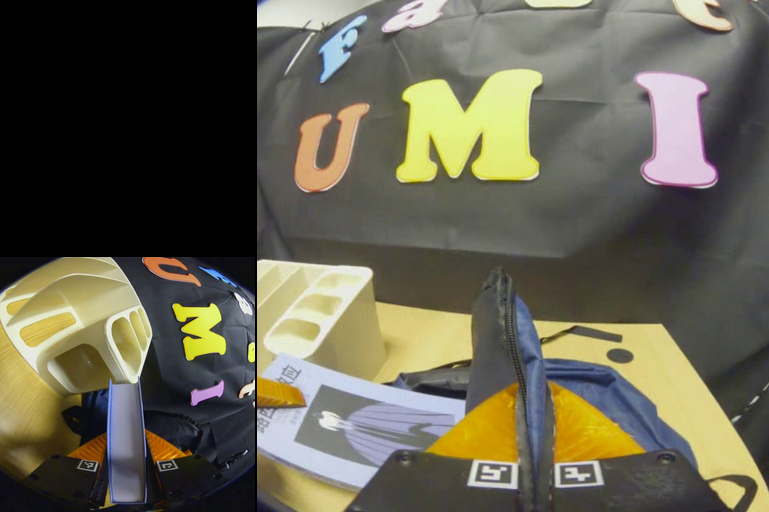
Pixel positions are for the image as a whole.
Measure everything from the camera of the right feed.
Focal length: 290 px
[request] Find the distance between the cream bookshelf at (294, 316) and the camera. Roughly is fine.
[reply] 33 cm.
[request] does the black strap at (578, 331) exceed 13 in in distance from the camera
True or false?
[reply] true
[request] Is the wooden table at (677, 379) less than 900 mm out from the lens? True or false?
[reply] true
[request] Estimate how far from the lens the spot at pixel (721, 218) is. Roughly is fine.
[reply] 50 cm or so.
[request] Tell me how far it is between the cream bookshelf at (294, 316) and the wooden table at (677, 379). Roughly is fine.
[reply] Around 66 cm.
